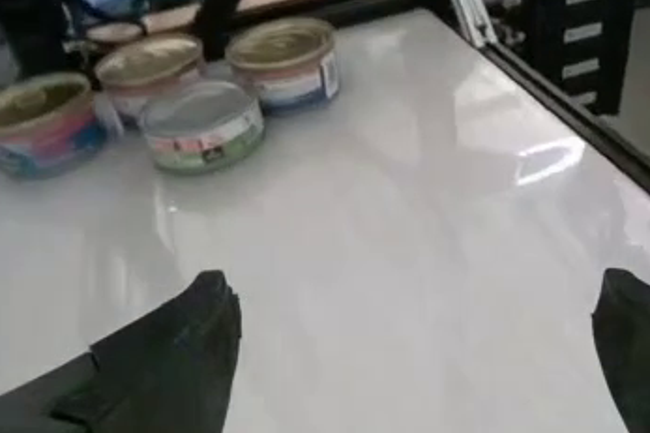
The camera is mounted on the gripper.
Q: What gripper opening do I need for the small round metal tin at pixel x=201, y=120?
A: 7.7 centimeters
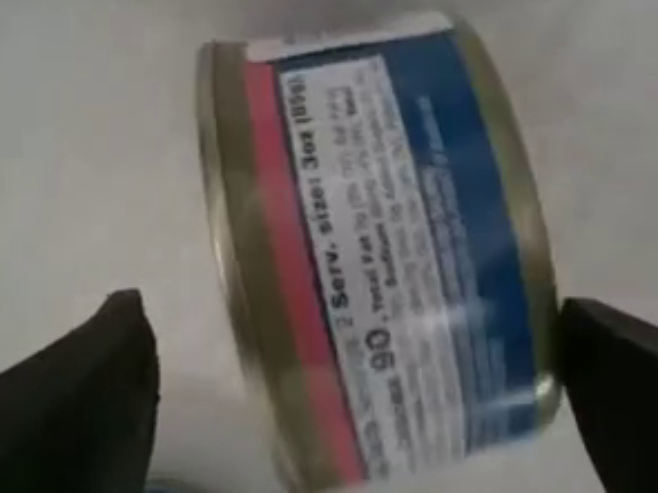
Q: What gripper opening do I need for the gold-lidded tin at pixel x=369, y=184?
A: 4.4 centimeters
